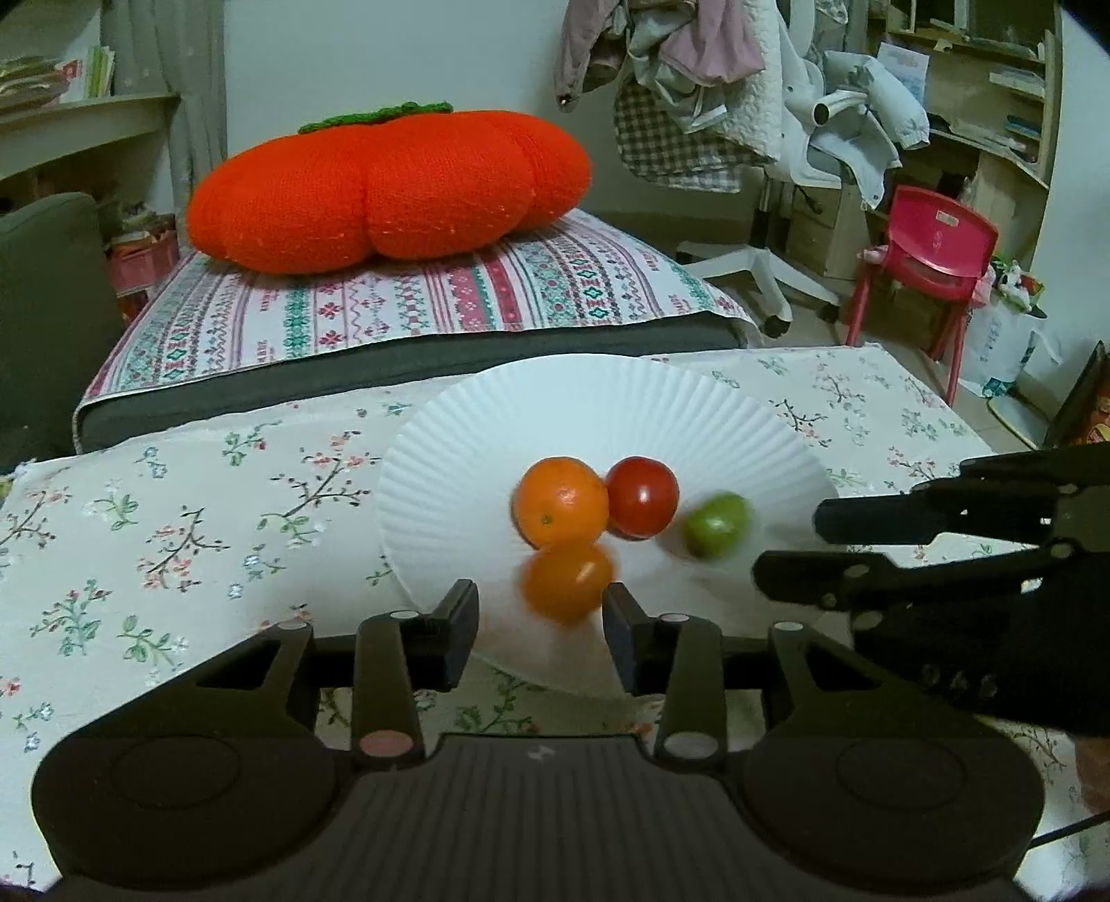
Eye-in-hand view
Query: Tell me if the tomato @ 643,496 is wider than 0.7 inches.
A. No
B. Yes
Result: B
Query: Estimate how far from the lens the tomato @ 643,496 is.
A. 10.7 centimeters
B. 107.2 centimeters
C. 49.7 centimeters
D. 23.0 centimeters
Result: D
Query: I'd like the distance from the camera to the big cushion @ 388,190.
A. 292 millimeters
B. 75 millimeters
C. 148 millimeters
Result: A
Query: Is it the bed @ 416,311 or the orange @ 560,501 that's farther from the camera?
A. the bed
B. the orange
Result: A
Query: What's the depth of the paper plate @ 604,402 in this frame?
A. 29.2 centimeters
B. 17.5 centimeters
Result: A
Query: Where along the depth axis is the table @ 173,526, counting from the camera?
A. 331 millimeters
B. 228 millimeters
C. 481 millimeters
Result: B
